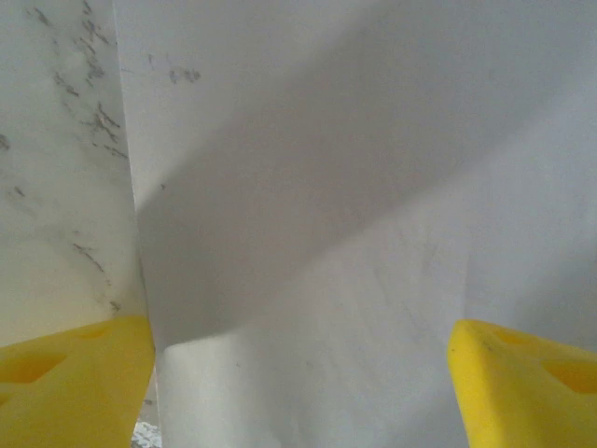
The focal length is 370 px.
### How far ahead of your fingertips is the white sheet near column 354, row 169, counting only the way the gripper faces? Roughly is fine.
4 centimeters

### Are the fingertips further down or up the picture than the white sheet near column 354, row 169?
Down

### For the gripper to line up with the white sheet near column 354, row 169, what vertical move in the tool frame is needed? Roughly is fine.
Up 3 centimeters

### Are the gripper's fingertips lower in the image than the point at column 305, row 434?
No

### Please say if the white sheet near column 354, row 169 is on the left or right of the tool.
Right

